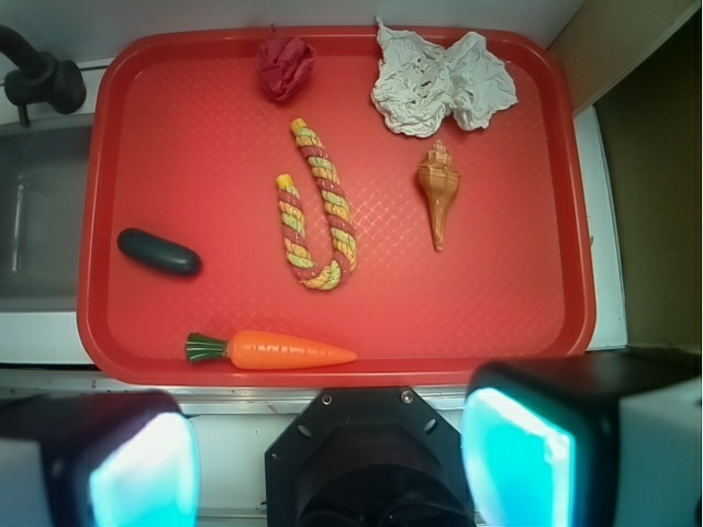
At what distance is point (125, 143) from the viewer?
0.999 ft

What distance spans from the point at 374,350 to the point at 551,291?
0.157 metres

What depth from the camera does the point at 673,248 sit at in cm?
25.2

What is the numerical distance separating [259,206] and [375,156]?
0.347ft

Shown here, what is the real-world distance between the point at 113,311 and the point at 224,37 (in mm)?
252

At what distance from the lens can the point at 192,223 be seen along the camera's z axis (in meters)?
0.298

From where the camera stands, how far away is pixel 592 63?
0.903 ft

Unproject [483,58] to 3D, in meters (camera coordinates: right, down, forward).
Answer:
(0.132, -0.185, 0.307)

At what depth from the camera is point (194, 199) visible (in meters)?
0.300

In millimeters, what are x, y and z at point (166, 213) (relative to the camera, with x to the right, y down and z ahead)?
(-140, -46, 298)

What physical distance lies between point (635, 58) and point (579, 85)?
6.4 cm

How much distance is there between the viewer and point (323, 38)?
1.011 ft

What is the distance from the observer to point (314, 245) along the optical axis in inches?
11.66

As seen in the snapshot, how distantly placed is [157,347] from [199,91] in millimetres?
221

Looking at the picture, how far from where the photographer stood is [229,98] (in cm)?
30.9

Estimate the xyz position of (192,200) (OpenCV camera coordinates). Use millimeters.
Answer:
(-118, -57, 300)

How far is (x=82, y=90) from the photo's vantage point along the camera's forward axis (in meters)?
0.309

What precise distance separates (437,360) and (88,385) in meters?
0.285
